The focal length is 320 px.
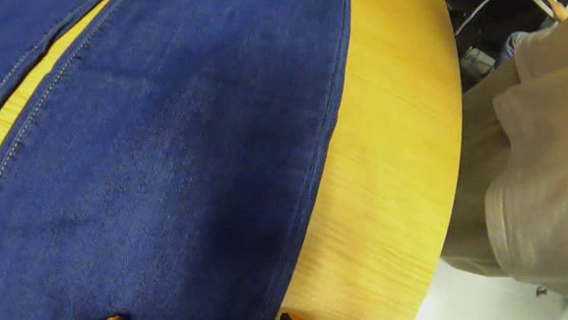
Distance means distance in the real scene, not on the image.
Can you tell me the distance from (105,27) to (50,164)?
12.4 cm

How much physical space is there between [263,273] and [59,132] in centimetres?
14.7

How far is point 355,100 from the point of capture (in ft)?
0.654

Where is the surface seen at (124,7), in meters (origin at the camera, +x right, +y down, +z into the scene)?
(-0.111, -0.141, 0.196)

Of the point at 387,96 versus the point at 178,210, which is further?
the point at 387,96

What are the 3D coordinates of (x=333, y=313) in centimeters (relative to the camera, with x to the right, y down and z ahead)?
(3.0, 8.8, 14.5)

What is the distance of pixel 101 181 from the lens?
14.3cm

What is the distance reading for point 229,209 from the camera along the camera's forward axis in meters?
0.152

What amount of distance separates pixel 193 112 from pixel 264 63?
0.197ft

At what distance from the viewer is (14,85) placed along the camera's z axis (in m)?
0.157

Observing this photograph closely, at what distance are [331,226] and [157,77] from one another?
0.140 m

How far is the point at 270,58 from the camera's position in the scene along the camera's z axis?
195 millimetres

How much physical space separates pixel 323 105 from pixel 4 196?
20.1 centimetres

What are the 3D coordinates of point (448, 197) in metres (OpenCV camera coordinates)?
(0.112, 0.023, 0.190)

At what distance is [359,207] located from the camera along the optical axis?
0.171 m

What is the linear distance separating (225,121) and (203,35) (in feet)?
0.258

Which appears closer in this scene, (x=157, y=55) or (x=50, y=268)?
(x=50, y=268)

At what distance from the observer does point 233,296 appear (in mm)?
136

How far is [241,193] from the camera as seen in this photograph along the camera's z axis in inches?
6.19

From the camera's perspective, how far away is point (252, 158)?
16.6 centimetres
